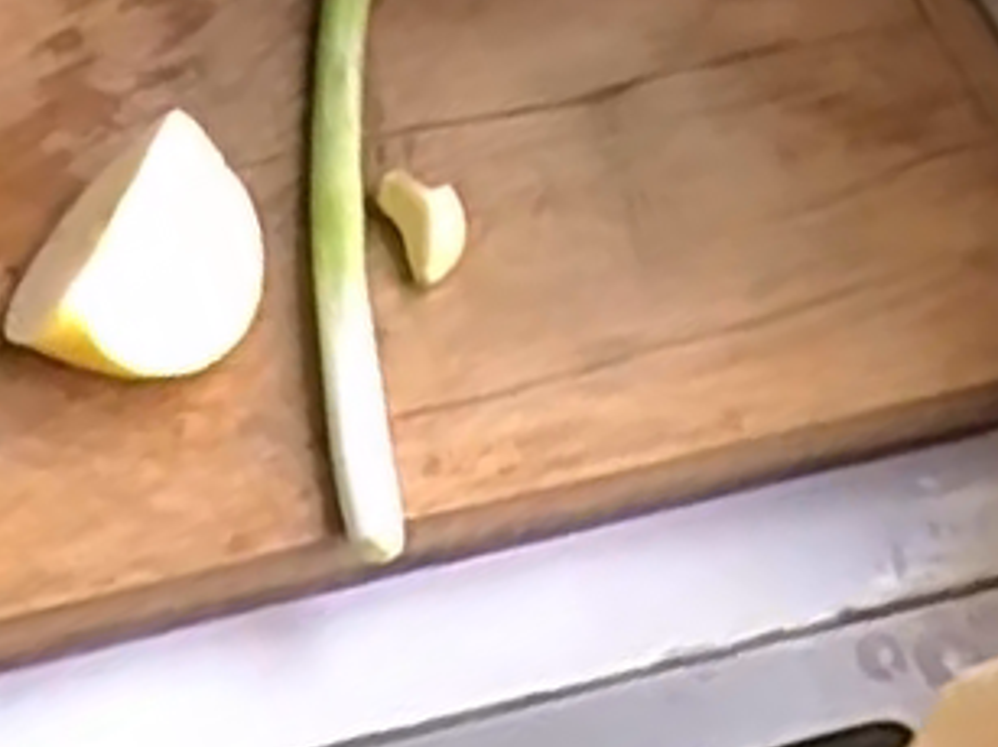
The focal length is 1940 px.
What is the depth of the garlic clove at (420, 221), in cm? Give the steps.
Endpoints: (386, 171), (441, 282)
Actual size ≈ 3.1 cm
Size in pixels = √((441 − 386)² + (282 − 171)²) = 124 px
Depth = focal length × actual size ÷ size in pixels = 1940 × 3.1 ÷ 124 = 48.5 cm
